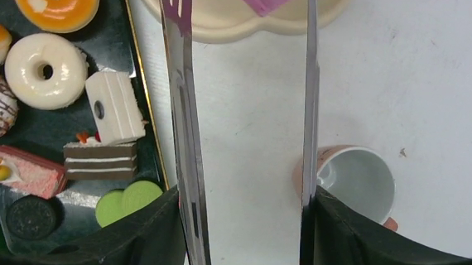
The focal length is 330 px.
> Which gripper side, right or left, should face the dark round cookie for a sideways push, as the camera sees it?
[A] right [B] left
[B]
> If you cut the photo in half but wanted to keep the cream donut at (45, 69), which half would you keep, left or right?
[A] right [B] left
[B]
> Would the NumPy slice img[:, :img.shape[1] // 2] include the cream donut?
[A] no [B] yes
[B]
